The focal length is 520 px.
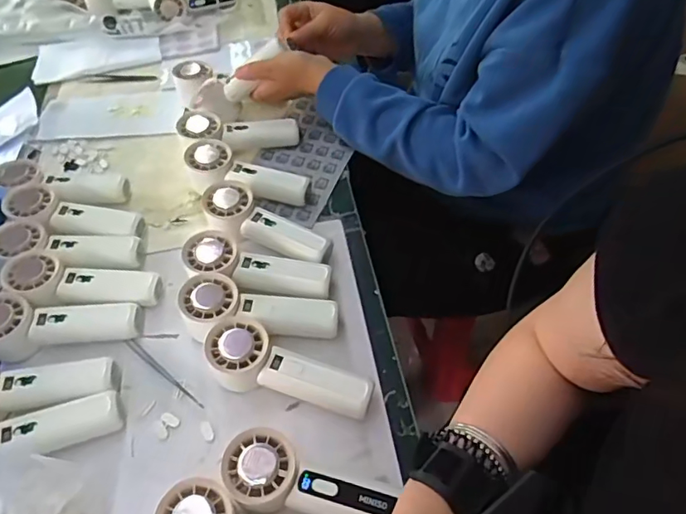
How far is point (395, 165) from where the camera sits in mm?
679

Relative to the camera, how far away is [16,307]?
0.53 m

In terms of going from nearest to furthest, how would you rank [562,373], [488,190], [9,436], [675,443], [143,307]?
1. [562,373]
2. [9,436]
3. [143,307]
4. [488,190]
5. [675,443]

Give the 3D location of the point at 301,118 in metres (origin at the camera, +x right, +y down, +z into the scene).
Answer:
(-0.060, -0.202, 0.756)

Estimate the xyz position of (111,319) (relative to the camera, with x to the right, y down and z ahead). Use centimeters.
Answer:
(-24.0, 6.5, 54.0)

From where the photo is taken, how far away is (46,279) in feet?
1.80

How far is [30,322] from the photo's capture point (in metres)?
0.52

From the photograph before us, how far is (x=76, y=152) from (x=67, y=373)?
385 millimetres

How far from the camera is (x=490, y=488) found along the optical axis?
344 mm

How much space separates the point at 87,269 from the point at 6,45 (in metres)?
0.70

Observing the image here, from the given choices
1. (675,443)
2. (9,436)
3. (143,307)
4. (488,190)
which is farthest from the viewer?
(675,443)

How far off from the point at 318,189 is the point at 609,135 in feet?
1.27

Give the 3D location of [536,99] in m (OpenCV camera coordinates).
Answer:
(0.204, -0.166, 0.548)

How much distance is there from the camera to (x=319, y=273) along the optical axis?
21.42 inches

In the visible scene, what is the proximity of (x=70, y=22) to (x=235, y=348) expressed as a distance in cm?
79.6

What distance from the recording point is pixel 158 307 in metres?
0.57

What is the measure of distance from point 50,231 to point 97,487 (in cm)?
30.6

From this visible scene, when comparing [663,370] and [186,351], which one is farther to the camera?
[663,370]

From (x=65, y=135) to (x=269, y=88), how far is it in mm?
332

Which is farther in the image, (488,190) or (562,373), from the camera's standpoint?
(488,190)

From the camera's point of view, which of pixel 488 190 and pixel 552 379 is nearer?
pixel 552 379

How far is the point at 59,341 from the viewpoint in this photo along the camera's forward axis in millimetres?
530

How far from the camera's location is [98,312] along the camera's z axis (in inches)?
21.22
